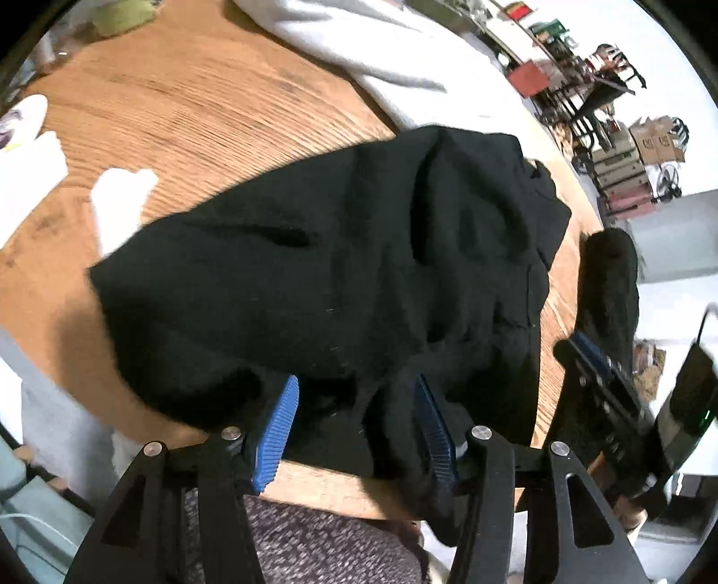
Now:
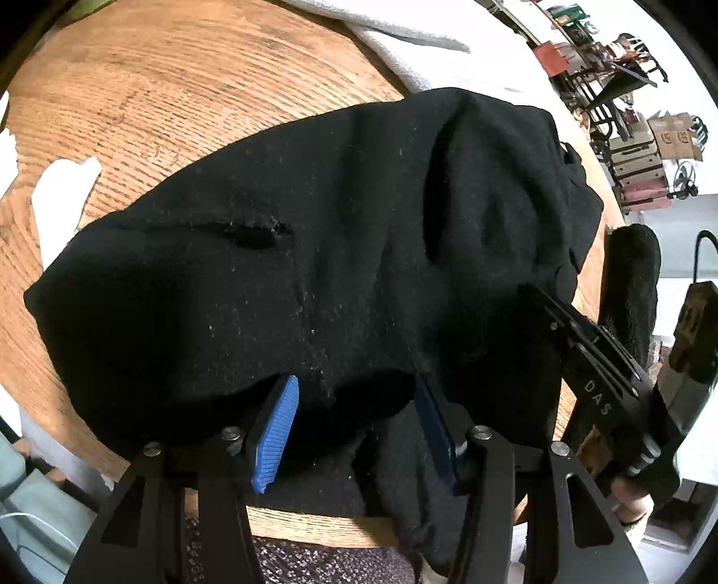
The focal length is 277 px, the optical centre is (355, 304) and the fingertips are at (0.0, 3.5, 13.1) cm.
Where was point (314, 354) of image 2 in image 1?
[329, 336]
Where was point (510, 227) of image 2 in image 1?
[482, 234]
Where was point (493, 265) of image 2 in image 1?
[469, 264]
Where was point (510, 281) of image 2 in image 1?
[485, 277]
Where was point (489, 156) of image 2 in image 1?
[463, 178]
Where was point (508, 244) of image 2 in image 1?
[481, 247]
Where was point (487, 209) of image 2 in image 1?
[462, 221]
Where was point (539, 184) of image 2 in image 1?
[505, 198]
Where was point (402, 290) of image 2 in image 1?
[397, 284]
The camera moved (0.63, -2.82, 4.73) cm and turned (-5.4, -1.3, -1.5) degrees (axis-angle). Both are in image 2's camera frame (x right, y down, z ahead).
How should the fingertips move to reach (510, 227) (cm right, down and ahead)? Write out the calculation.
Match in image 1: (482, 234)
Lens distortion: too large to triangulate
Depth by eye ≈ 14.3 cm
Right of the camera ≈ 9.3 cm
Down from the camera ≈ -4.6 cm
From the fingertips = (right, down, depth) − fingertips = (9.3, -4.6, 14.3) − (0.0, 3.5, 13.1) = (9.3, -8.1, 1.2) cm
Is that point where the fingertips would close? no
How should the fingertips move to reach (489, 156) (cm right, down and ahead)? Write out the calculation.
Match in image 1: (463, 178)
Lens distortion: too large to triangulate
Depth by eye ≈ 13.9 cm
Right of the camera ≈ 8.3 cm
Down from the camera ≈ -9.2 cm
From the fingertips = (right, down, depth) − fingertips = (8.3, -9.2, 13.9) − (0.0, 3.5, 13.1) = (8.3, -12.7, 0.8) cm
Is that point where the fingertips would close? no
